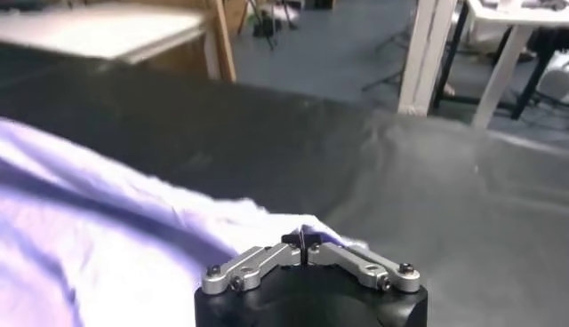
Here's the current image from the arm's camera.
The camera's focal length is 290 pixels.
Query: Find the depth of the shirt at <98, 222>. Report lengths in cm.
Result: 33
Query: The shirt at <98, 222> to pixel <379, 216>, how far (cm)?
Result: 32
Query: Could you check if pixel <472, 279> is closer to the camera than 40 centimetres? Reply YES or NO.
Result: YES
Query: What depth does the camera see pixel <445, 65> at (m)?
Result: 1.91
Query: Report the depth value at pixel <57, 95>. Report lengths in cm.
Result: 61
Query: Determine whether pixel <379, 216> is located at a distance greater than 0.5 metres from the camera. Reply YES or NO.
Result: NO
